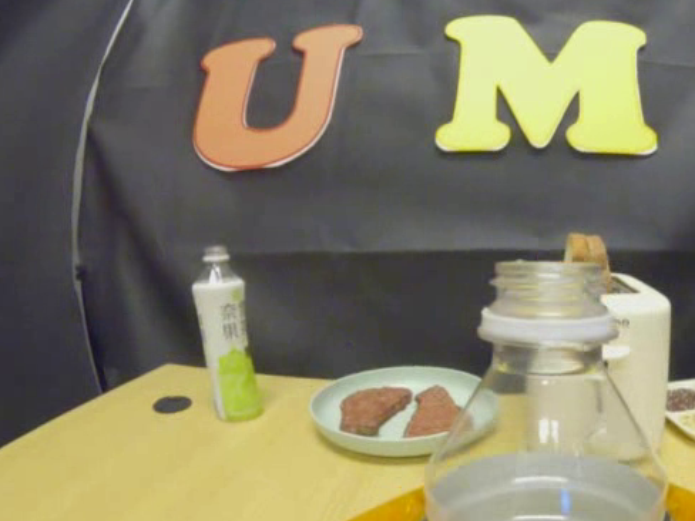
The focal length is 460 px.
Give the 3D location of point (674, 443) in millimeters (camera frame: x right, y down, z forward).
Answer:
(278, 192, 301)

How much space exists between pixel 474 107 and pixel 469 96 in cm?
2.5

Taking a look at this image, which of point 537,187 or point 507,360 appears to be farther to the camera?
point 537,187

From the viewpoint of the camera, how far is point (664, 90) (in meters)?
0.550

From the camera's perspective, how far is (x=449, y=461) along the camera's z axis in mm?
100

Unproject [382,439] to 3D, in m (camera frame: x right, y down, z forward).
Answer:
(0.020, 0.175, 0.374)

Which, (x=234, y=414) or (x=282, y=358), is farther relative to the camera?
(x=282, y=358)

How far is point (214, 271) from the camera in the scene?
0.501 metres

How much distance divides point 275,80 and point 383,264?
16.78 inches

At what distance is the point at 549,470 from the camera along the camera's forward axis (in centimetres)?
8.2

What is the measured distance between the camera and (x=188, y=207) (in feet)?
2.549

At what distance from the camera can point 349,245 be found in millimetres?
687

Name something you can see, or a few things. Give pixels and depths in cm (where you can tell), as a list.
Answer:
- wooden table (97, 508)
- white appliance (641, 352): 27.1 cm
- pale green plate (329, 423): 44.3 cm

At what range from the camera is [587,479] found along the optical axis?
78 millimetres

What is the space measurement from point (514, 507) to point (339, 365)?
62.3 centimetres

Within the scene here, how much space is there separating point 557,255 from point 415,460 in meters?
0.388

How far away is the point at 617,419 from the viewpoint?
3.43 inches

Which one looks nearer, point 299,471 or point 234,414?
point 299,471
